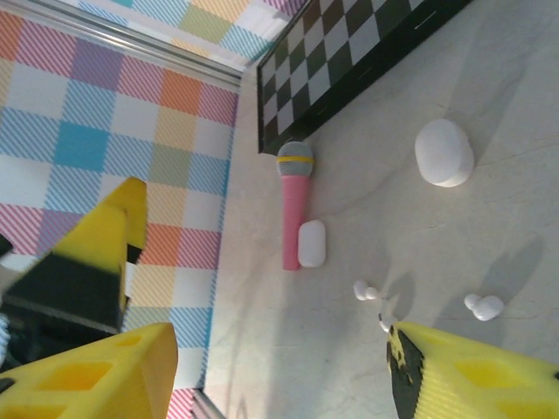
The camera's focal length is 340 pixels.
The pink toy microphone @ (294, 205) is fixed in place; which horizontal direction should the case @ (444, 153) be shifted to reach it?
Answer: left
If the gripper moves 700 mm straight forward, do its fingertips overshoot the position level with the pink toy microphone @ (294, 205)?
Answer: yes
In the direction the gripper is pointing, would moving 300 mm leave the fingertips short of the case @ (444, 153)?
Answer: no
